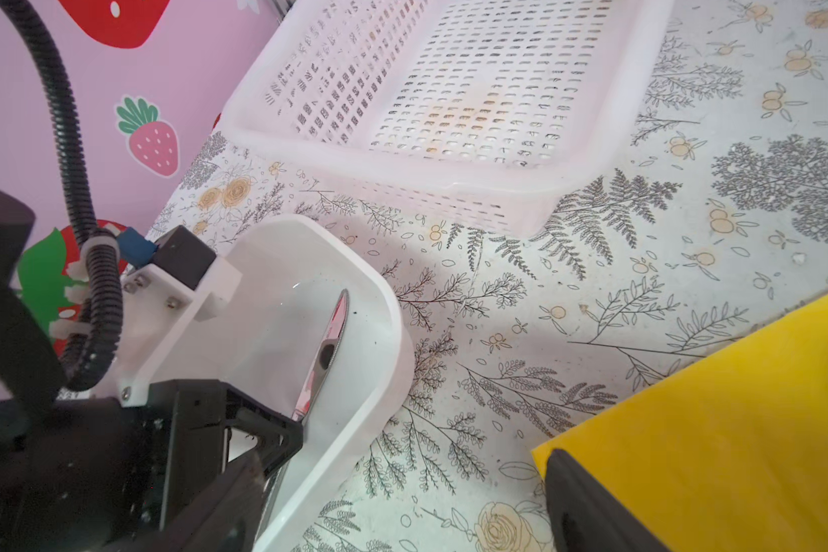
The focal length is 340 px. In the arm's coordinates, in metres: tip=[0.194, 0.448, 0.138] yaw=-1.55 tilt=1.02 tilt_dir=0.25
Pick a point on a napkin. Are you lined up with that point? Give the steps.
Napkin: pixel (736, 428)
Going straight down, the gripper lands at: (475, 476)
Offset right in the image ≈ 0.129 m
Offset up in the image ≈ 0.017 m
Image right, in the arm's axes = (cos(yaw), sin(yaw)) = (cos(-1.55), sin(-1.55)) = (0.021, -1.000)
Image up, in the arm's axes = (-sin(yaw), cos(yaw)) = (1.000, 0.021)
Move = offset right × image right + offset up × image up = 0.129 × (0.021, -1.000) + 0.017 × (1.000, 0.021) = (0.020, -0.129) m
New position = tip + move = (0.194, 0.448) + (0.020, -0.129) = (0.214, 0.319) m
Length of the move = √(0.020² + (-0.129)²) = 0.131 m
Lined up (within 0.02 m)? 0.131 ≥ 0.02, so no
